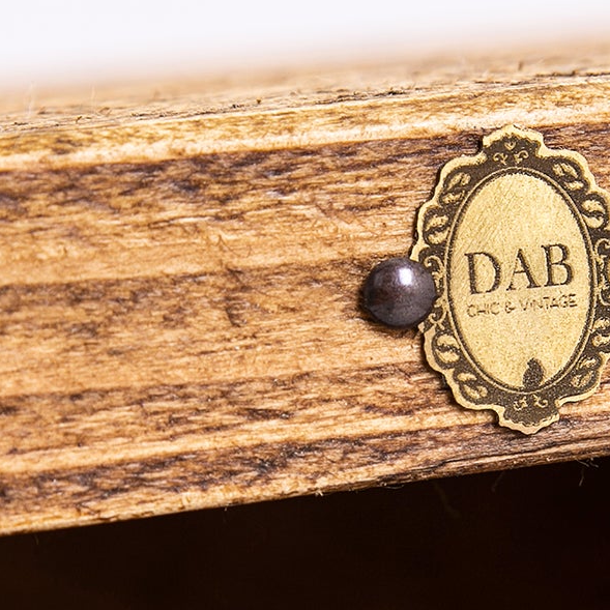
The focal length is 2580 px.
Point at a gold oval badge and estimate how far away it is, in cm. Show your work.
Pixel: (520, 280)
Opposite edges: (514, 127), (527, 433)
Apparent span = √((527 − 514)² + (433 − 127)²) = 306 px
True span ≈ 3.3 cm
Distance = focal length × true span / apparent span = 2580 × 3.3 / 306 = 27.8 cm
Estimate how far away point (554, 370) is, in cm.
28.2
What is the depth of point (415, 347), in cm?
27.8
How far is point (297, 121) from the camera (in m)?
0.27
